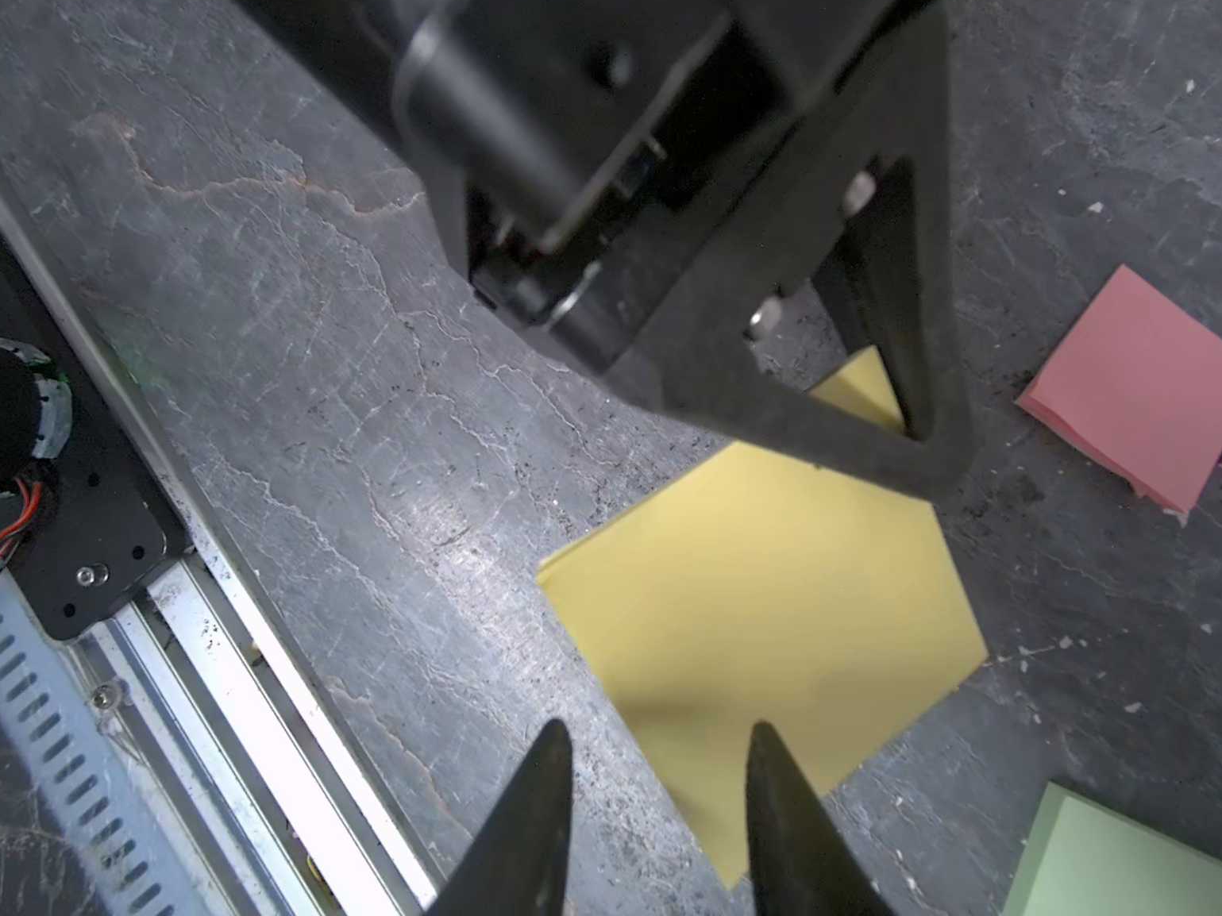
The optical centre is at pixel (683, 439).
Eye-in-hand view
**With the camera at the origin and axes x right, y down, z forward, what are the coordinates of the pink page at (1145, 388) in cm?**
(21.3, -2.2, 23.6)

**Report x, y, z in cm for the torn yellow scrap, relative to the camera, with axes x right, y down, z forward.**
(2.0, 2.8, 10.4)

